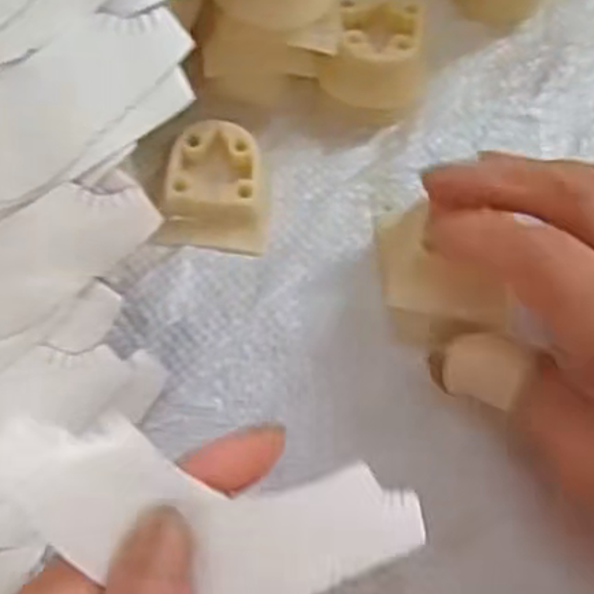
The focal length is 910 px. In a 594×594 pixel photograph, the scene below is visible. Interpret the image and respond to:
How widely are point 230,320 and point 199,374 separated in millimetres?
21

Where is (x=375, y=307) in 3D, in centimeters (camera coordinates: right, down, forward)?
(2.6, 0.3, 30.2)

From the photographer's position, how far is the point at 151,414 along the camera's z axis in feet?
0.928

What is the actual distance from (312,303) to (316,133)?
64 millimetres

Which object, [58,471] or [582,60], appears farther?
[582,60]

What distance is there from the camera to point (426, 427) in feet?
0.935

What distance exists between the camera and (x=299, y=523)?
225 millimetres

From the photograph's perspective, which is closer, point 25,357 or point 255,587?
point 255,587

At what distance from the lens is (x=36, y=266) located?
253mm

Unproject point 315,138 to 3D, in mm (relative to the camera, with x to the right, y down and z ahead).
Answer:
(7, -56, 322)

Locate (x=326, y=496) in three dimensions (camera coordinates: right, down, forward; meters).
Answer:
(0.007, 0.050, 0.231)

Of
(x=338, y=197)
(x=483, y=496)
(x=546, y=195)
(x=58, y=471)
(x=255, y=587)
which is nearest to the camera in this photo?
(x=58, y=471)

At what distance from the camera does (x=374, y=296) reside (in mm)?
303

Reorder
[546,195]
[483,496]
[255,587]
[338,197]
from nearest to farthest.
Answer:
[255,587] < [546,195] < [483,496] < [338,197]

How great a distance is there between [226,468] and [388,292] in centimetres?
10.7

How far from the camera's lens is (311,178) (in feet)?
1.044

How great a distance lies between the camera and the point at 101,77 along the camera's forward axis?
24.1 centimetres

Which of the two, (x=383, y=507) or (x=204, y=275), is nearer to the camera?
(x=383, y=507)

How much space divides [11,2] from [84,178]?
0.052 m

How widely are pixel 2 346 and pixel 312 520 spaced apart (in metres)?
0.103

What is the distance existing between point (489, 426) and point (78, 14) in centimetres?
17.2

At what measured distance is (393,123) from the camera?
0.328 m

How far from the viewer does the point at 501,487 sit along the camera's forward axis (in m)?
0.283
